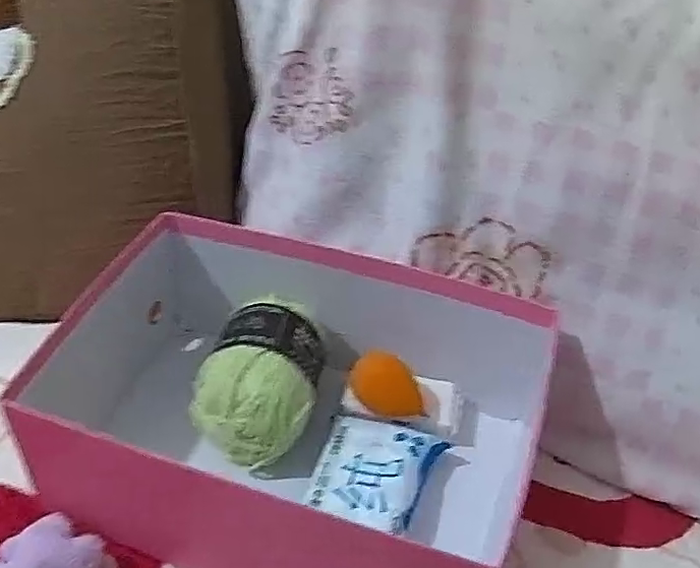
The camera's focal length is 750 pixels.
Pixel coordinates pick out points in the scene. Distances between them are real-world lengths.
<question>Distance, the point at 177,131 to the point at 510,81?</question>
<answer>24.2 centimetres</answer>
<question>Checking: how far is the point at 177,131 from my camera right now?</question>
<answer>54.8 centimetres</answer>
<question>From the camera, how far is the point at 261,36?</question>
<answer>54.7 centimetres</answer>
